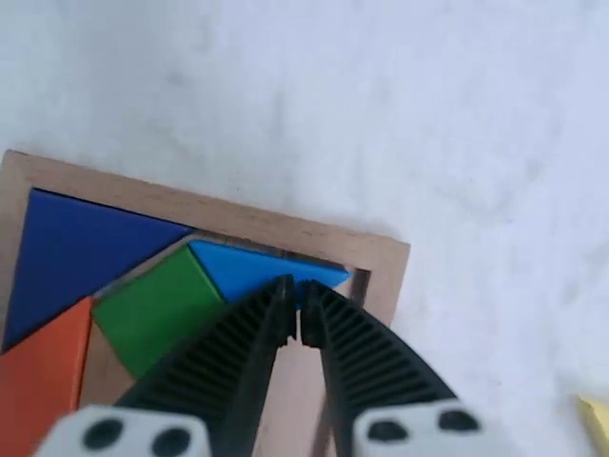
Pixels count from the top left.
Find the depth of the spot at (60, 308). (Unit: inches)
4.9 in from the camera.
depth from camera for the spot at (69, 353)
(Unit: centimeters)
That's 12.5 cm.
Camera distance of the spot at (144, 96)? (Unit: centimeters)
Approximately 12.8 cm.
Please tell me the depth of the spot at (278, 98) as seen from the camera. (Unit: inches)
The depth is 5.0 in.
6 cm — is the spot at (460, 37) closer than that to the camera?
nope
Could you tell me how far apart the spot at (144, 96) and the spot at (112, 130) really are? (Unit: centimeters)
Approximately 1.4 cm.
